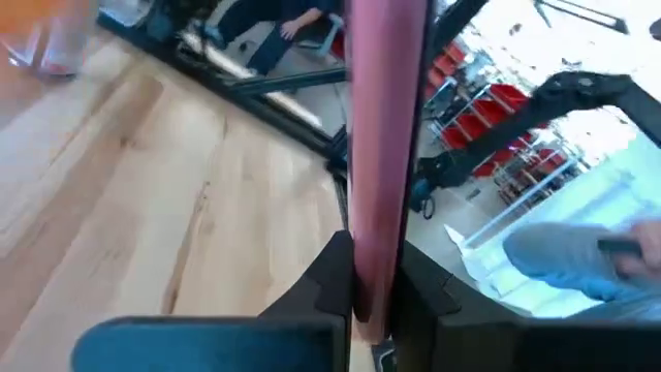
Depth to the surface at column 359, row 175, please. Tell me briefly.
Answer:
2.7 inches.
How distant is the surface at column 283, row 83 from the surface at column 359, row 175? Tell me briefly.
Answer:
Estimated: 21.9 inches.
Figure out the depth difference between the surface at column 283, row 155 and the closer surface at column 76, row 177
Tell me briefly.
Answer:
Approximately 11.3 inches.
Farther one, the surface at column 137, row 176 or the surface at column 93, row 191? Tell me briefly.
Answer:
That's the surface at column 137, row 176.
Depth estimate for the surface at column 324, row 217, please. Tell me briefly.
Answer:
About 20.8 inches.
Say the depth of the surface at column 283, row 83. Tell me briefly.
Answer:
Around 23.1 inches.
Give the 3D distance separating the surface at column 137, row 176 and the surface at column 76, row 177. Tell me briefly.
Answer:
~2.2 inches
